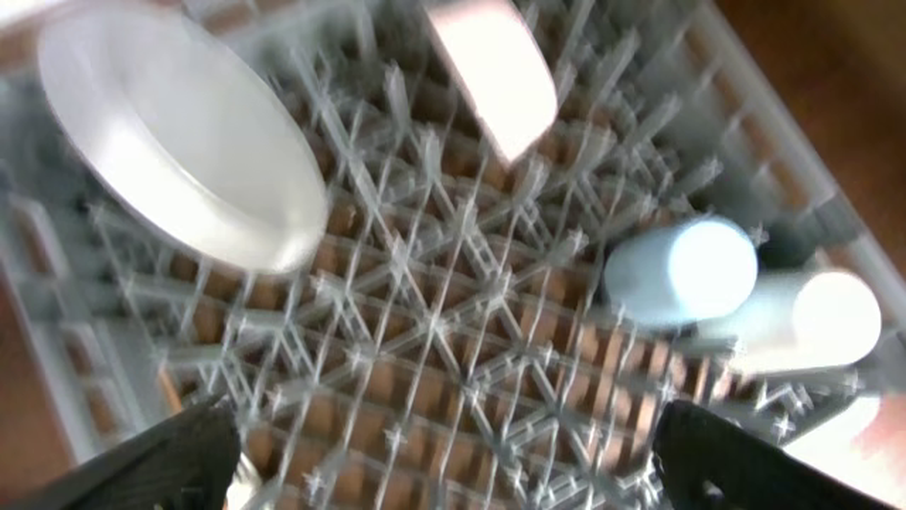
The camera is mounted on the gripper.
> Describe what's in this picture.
A blurry view down into a grey dish rack with a white bowl-like dish at the upper left, a pale flat item at the top, and light blue and whitish cup-like items on the right, with dark gripper fingers at the bottom corners.
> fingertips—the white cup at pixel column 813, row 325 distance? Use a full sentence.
From the end effector fingertips to the white cup at pixel column 813, row 325 it is 29.4 centimetres.
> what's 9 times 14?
9 times 14 is 126.
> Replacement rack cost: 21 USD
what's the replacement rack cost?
The replacement rack costs 21 USD.
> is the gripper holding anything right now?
Nothing visible between the fingers
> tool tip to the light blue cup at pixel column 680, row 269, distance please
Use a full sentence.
The gap from the gripper tips to the light blue cup at pixel column 680, row 269 is around 23.5 centimetres.
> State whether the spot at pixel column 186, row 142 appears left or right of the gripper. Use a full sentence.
To bring the tool in line with the spot at pixel column 186, row 142, nudge it left.
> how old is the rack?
Can't tell from the photo
